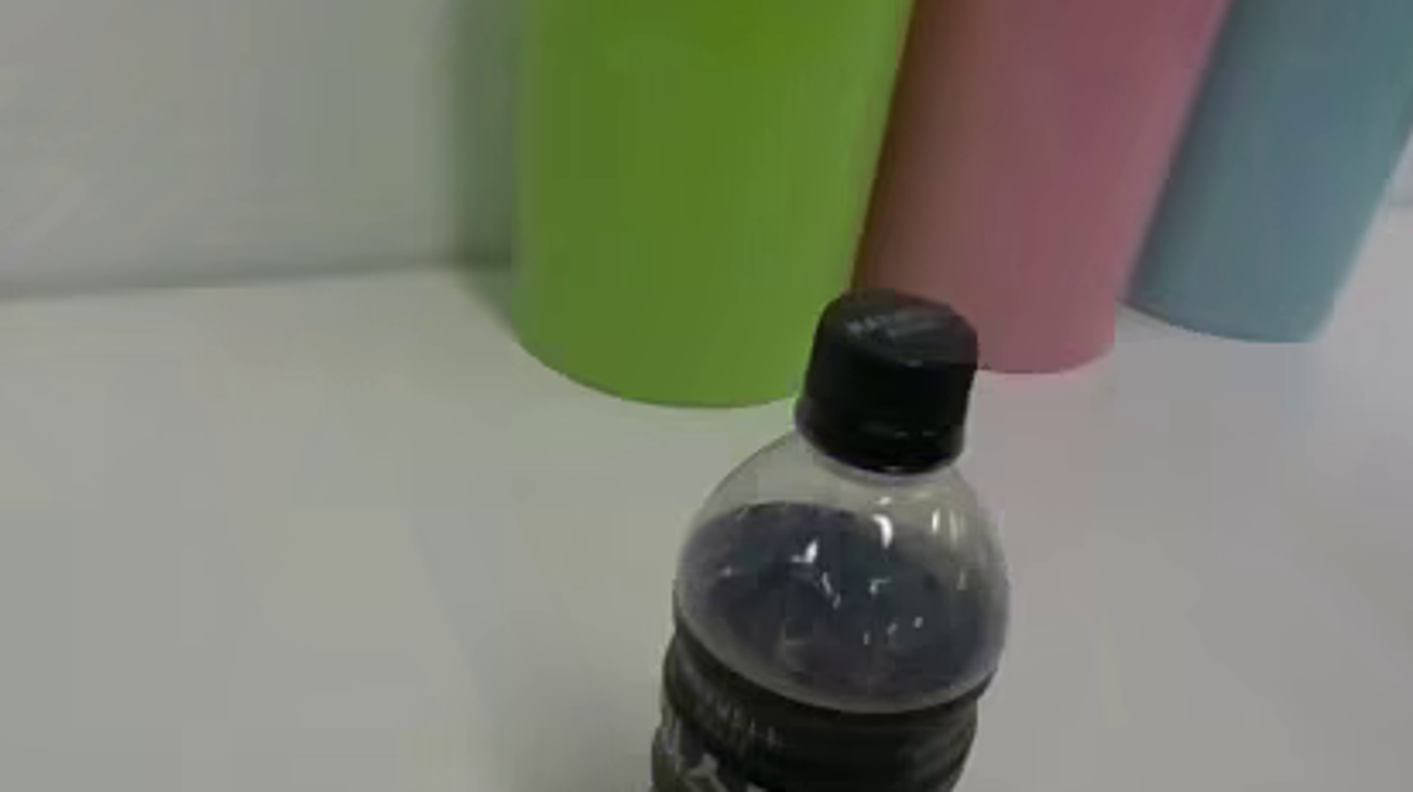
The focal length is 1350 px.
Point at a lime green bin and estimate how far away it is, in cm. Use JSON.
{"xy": [715, 39], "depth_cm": 48.8}
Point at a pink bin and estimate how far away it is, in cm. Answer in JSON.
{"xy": [1061, 22], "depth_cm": 55.5}
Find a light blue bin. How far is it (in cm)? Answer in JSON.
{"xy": [1342, 8], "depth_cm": 62.3}
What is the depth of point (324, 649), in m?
0.420
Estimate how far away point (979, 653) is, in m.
0.265
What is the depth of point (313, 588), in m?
0.445
